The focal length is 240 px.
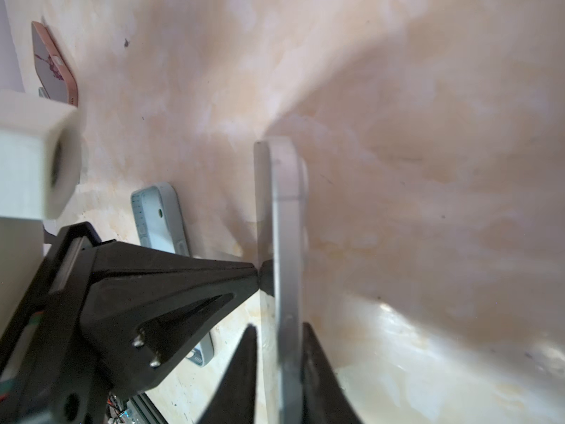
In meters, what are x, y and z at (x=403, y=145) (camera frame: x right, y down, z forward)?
(0.045, -0.023, 0.088)

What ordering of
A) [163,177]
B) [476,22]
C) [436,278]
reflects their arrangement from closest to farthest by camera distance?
[476,22] → [436,278] → [163,177]

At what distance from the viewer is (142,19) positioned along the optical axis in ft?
0.575

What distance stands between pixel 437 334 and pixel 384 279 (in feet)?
0.084

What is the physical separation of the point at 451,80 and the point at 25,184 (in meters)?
0.139

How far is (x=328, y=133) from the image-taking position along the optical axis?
104 mm

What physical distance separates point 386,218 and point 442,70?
0.050 meters

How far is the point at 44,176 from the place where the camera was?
0.075 m

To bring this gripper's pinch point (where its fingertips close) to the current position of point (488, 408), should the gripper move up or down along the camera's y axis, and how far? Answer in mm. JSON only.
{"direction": "down", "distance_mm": 18}

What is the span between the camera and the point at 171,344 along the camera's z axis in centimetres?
13.1

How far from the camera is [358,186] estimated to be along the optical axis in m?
0.101

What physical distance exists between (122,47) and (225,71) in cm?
14.3

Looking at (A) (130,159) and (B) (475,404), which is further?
(A) (130,159)

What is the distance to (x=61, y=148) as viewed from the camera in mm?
84

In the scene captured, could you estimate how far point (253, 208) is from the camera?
0.142 metres

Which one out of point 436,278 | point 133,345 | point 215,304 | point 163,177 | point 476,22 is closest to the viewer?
point 476,22

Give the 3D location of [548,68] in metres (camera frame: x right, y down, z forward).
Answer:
(0.071, -0.036, 0.064)

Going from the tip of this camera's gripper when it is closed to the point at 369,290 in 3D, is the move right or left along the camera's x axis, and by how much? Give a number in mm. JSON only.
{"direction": "right", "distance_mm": 40}

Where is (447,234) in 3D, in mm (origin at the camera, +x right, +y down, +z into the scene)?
(58, 7, 86)

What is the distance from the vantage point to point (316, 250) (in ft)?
0.395

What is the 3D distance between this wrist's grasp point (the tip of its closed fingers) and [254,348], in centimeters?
1.7

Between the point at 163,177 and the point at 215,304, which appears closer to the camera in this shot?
the point at 215,304

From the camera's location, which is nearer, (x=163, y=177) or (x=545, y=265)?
(x=545, y=265)

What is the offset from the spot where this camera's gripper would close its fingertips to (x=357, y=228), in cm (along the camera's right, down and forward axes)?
(3.4, -4.1, 0.8)

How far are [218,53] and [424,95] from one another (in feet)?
0.367

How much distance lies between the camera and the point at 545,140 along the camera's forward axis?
0.067 metres

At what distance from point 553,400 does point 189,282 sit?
0.461 ft
